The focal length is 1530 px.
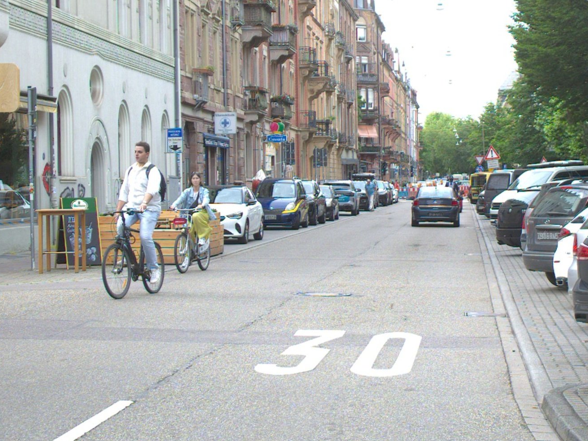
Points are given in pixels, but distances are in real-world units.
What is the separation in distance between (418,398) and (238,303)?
8.45 m

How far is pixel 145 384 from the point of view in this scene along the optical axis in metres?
11.8

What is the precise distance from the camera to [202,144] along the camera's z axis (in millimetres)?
52249

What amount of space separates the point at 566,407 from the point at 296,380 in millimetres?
2669

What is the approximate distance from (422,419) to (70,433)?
2273 millimetres

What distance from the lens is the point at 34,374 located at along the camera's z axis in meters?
12.3

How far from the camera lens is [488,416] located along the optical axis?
10171 mm

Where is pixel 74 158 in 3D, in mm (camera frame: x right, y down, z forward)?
(-5209, -1465, 36410)

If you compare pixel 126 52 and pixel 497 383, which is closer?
pixel 497 383

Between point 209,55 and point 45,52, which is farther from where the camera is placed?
point 209,55

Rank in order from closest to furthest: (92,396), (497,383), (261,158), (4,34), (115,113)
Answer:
(92,396)
(497,383)
(4,34)
(115,113)
(261,158)

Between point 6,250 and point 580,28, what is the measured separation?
20.0m

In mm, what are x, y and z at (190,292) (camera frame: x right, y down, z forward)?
(-1410, 976, 20958)

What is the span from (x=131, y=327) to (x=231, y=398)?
5546mm

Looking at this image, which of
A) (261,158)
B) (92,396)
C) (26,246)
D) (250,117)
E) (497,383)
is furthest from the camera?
(261,158)

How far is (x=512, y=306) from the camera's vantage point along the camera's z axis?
19764mm

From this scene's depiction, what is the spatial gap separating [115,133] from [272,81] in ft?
101

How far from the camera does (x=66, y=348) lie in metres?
14.3

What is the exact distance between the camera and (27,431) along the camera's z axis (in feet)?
31.0

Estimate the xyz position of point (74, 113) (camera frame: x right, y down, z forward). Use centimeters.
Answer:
(-522, -252, 3639)

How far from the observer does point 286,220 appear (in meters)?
49.0

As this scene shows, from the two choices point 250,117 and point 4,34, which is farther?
point 250,117

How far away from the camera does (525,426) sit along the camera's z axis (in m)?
9.71
